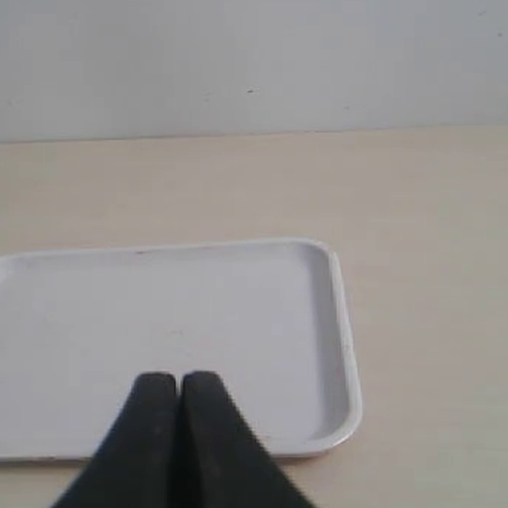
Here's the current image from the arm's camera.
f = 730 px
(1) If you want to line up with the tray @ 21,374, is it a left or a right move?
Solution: Left
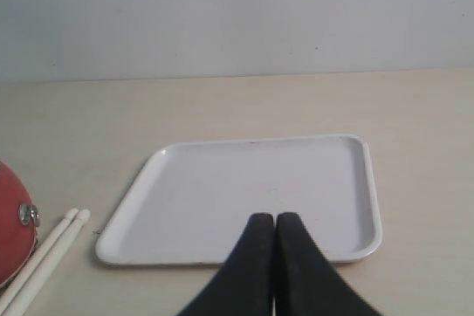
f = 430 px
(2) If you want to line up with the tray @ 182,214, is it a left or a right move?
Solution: Left
